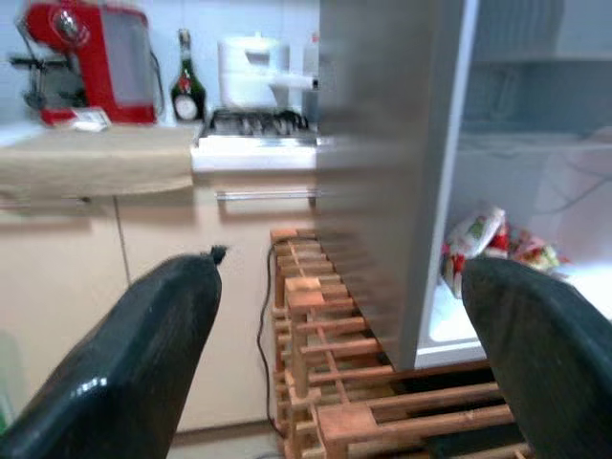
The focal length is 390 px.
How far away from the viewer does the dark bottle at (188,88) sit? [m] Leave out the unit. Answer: 1.072
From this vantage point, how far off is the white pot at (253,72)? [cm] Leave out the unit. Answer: 95.4
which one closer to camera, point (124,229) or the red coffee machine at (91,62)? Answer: point (124,229)
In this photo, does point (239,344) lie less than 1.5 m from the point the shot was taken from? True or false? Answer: True
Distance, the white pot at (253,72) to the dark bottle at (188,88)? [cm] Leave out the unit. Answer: 22.9
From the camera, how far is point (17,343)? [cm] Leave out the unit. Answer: 79.7
